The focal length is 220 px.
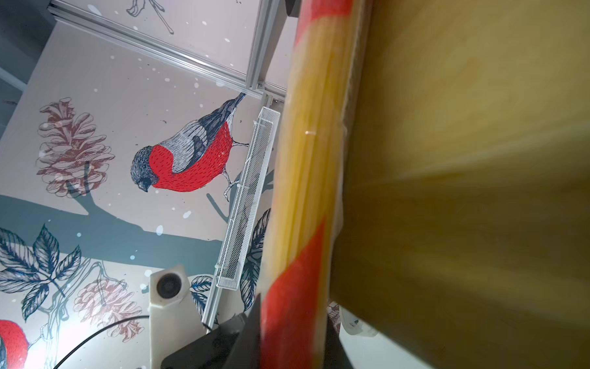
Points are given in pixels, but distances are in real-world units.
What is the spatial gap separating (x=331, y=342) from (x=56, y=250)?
743 mm

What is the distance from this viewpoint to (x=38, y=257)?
0.50 metres

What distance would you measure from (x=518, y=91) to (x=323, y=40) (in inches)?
1.89

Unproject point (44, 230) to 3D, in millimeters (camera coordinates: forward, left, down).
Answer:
(511, 602, 103)

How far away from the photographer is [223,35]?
1.798ft

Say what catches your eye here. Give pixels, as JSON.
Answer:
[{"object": "shelf", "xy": [467, 154]}, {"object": "red pack", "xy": [308, 154]}]

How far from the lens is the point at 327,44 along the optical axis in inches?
2.54

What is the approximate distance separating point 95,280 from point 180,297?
0.50 meters

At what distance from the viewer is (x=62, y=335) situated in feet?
1.65

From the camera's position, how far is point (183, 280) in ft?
0.74

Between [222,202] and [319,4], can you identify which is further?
[222,202]

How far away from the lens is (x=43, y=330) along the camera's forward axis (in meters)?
0.49

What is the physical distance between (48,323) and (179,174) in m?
0.42

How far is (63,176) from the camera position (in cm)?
53.3

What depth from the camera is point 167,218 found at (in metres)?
0.60

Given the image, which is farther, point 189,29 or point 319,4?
point 189,29

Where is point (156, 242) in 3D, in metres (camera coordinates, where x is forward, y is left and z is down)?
(0.583, 0.373, 0.146)

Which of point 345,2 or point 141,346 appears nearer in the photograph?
point 345,2
